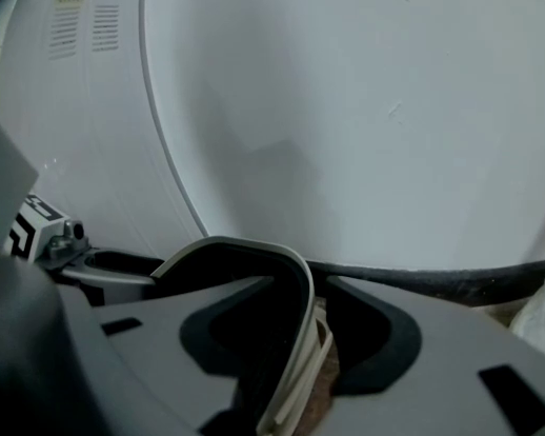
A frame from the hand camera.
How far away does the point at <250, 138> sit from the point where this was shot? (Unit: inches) 6.7 in.
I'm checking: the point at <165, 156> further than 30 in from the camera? No.
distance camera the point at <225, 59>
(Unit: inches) 5.0 in.
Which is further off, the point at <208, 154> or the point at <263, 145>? The point at <208, 154>.
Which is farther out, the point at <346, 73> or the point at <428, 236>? The point at <428, 236>.
